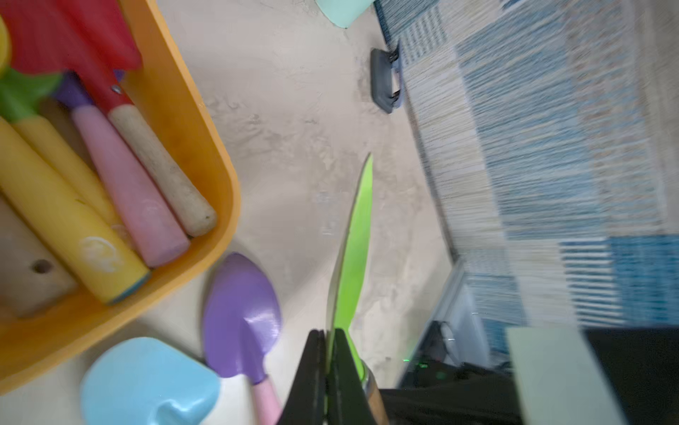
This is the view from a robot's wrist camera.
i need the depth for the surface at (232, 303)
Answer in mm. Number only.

201

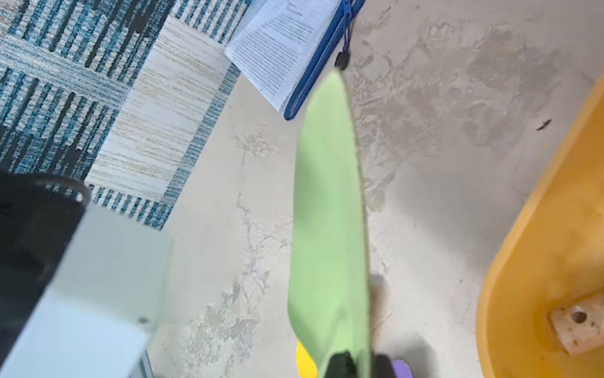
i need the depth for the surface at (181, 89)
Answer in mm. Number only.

654

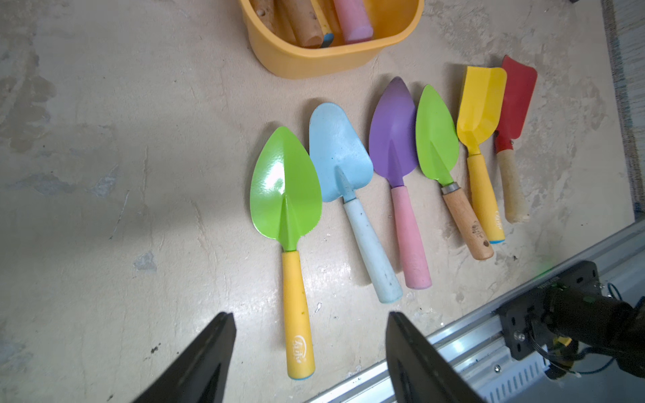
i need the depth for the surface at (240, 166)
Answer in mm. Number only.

216

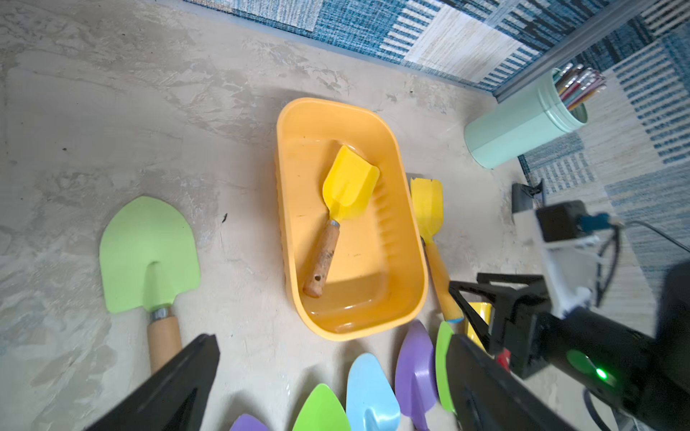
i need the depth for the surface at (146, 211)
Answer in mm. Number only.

234

